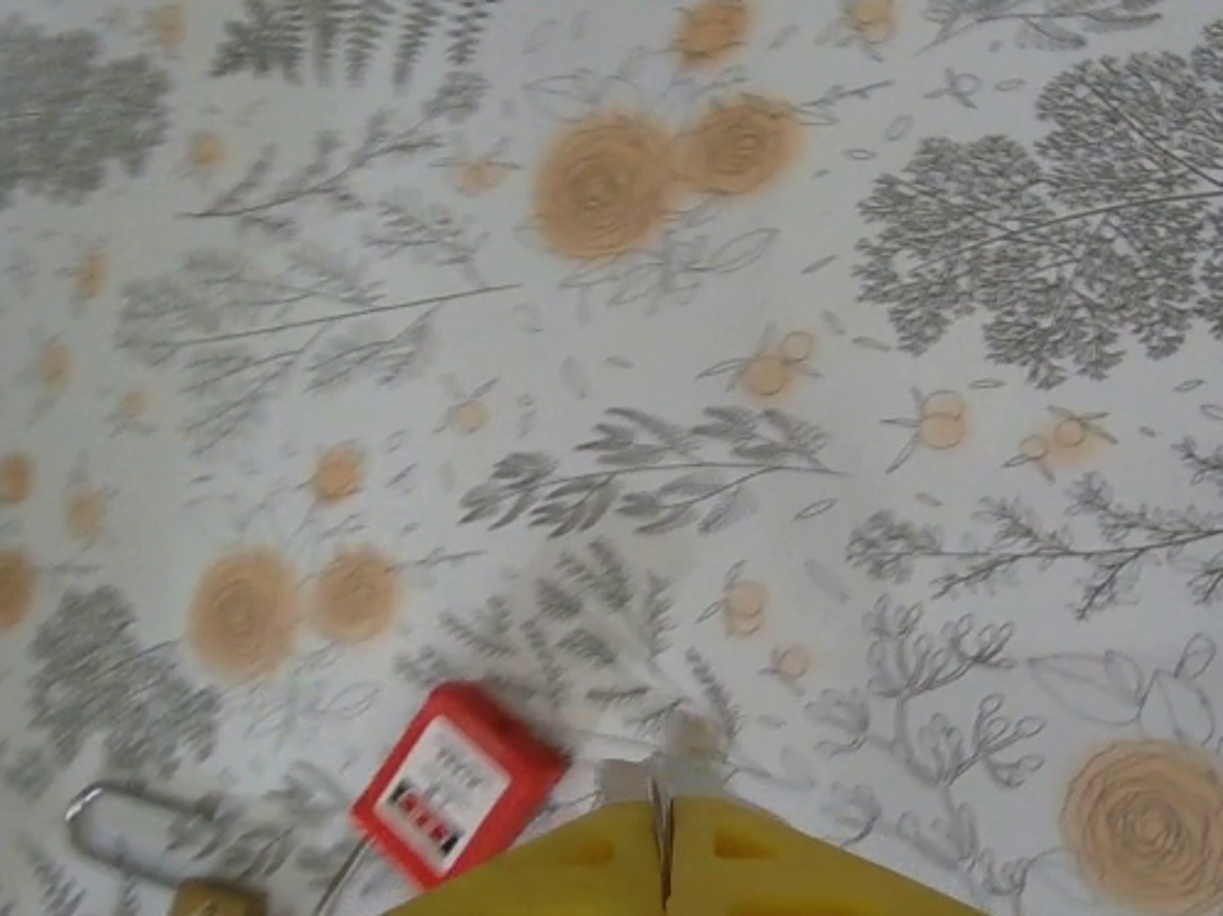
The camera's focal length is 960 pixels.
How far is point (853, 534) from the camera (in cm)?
24.6
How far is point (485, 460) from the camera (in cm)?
28.3
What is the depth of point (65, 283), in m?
0.35
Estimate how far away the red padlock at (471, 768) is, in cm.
24.6
